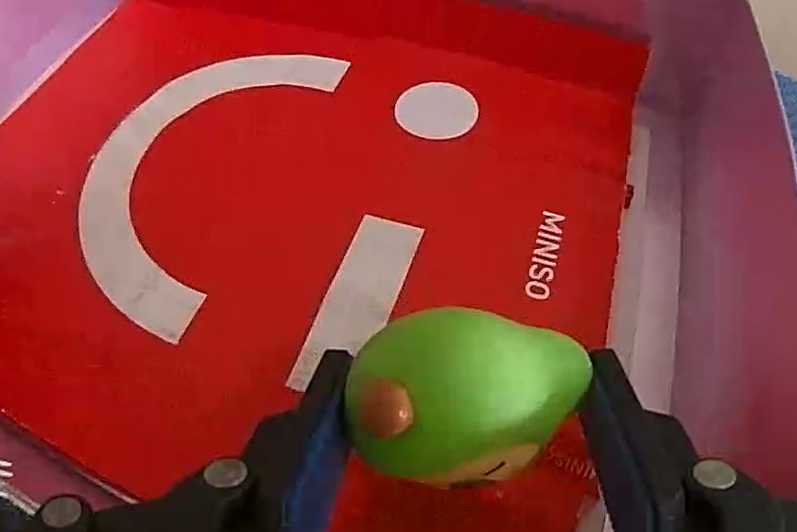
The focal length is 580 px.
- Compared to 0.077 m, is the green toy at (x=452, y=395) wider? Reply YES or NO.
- NO
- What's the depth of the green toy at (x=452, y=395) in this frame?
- 0.090 m or so.
